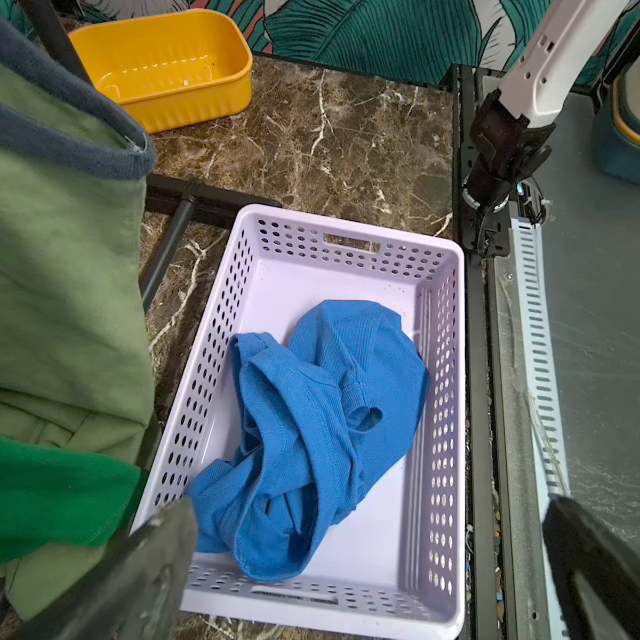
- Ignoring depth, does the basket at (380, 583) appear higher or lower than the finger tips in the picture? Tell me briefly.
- In the picture, the basket at (380, 583) appears lower than the finger tips.
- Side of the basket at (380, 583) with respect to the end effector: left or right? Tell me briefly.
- Right!
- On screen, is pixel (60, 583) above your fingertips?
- No.
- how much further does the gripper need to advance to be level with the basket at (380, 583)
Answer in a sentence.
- I'd say 0.130 metres.
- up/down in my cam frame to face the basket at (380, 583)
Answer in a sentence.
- Move the hand down.
